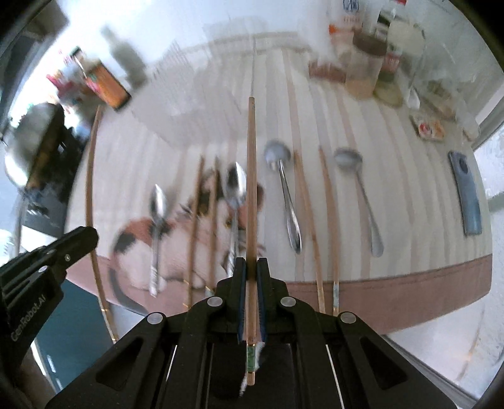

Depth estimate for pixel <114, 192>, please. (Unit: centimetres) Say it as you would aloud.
thirty centimetres
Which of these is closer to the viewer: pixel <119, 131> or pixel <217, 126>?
pixel <217, 126>
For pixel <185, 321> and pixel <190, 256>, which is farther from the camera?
pixel <190, 256>
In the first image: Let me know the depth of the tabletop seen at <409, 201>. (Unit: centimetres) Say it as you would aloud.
twenty centimetres
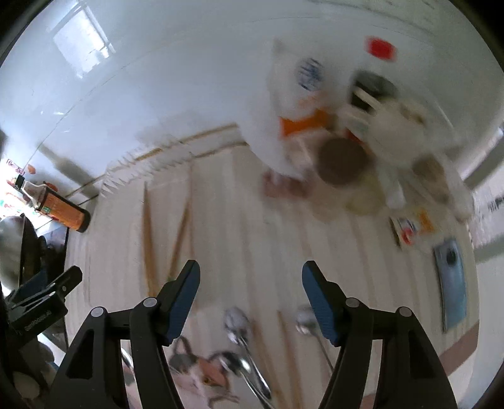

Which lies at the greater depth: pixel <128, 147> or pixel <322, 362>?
pixel <128, 147>
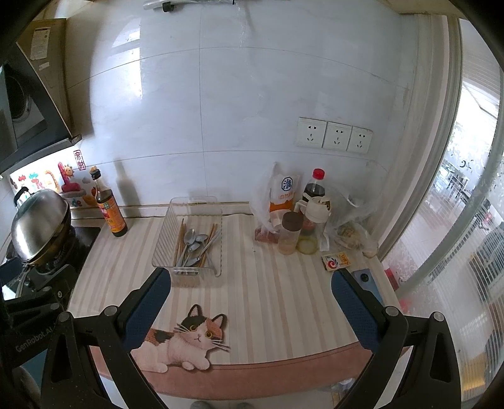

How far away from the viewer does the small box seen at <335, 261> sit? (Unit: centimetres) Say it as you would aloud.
fifty-one centimetres
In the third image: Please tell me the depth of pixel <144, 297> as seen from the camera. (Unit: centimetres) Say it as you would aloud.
eight centimetres
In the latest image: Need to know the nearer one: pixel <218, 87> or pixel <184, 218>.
pixel <218, 87>
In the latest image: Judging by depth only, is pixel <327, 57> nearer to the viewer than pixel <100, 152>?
yes
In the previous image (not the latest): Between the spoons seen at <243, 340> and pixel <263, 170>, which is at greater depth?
pixel <263, 170>
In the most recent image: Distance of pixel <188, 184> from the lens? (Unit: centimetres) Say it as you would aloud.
fifty-seven centimetres
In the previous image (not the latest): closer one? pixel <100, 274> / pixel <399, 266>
pixel <399, 266>
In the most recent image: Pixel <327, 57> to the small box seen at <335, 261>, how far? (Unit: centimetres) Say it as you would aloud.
fifty-six centimetres
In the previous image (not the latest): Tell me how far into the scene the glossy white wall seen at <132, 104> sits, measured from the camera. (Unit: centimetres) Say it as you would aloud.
twenty-three centimetres
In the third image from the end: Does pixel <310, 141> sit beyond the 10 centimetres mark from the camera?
yes
